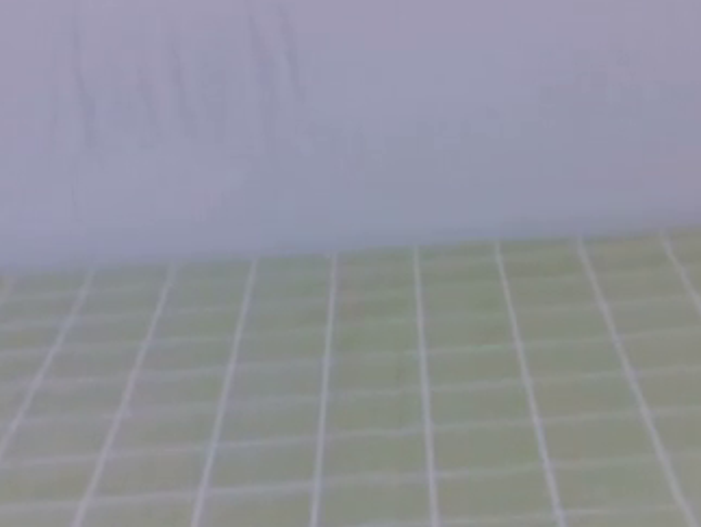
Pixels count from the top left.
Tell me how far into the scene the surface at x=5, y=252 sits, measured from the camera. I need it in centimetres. about 77.5cm
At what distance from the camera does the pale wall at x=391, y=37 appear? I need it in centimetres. about 70.7cm
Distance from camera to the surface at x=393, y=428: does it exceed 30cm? yes
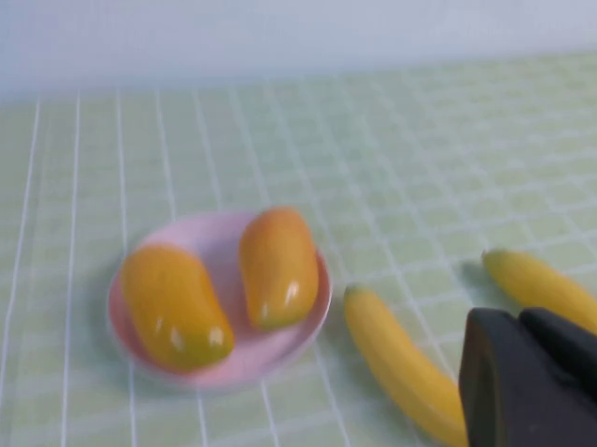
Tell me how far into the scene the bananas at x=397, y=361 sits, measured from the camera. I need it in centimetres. about 40.8cm
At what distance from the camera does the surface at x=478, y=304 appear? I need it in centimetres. about 48.7cm
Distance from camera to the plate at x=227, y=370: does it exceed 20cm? yes
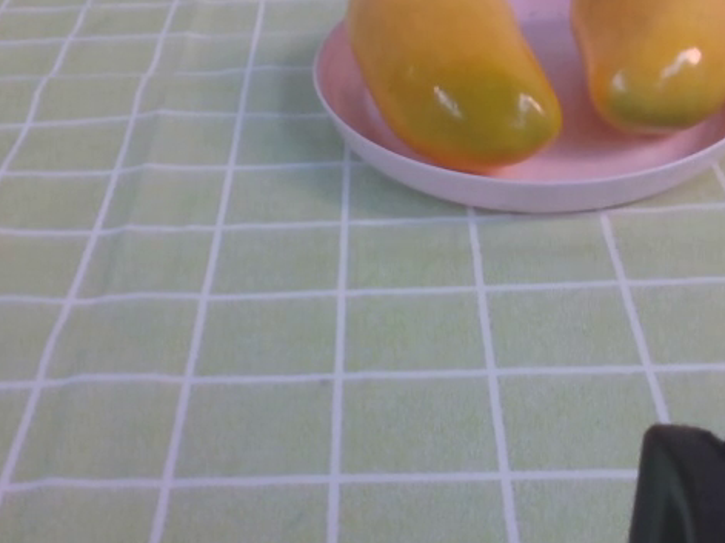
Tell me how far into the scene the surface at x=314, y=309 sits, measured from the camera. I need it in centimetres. about 31.8cm
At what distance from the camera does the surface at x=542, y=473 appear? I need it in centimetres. about 26.0cm
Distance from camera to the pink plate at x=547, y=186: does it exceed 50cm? no
